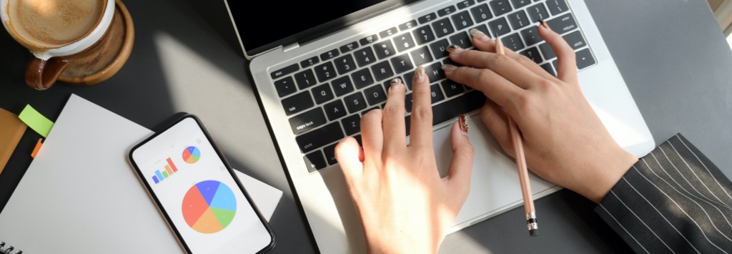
depth of the keyboard key seen at (320, 137) = 584 millimetres
width (the wooden pencil) = 7 millimetres
real length of the keyboard key seen at (320, 137) = 41 millimetres
the wooden pencil long side = 170 millimetres
the wooden pencil depth = 557 millimetres
